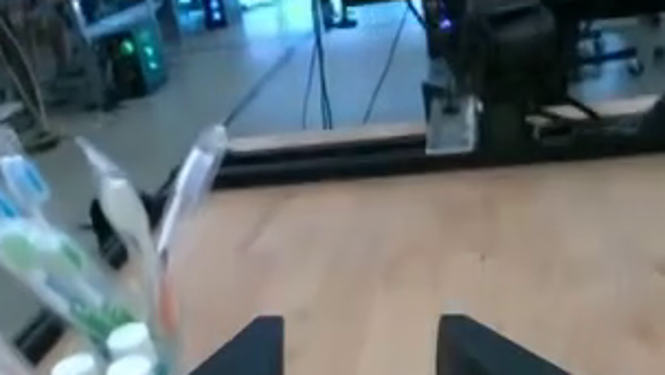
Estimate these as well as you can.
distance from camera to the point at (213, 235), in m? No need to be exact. Approx. 0.70 meters.
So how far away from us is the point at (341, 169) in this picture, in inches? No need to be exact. Approx. 31 inches.
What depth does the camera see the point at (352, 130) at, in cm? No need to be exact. Approx. 89 centimeters.
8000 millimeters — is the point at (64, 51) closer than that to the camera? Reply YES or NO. YES.
